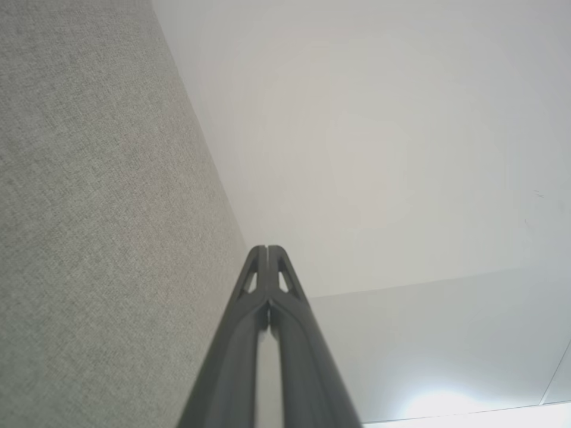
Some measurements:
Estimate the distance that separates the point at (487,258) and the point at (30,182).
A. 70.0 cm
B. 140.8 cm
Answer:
A
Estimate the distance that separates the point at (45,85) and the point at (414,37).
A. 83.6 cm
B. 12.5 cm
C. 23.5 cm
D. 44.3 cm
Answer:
D
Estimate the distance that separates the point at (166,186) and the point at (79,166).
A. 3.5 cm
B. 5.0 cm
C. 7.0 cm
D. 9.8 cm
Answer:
D
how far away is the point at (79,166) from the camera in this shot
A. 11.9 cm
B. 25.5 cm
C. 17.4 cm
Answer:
C
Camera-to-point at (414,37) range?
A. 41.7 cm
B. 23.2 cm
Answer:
A
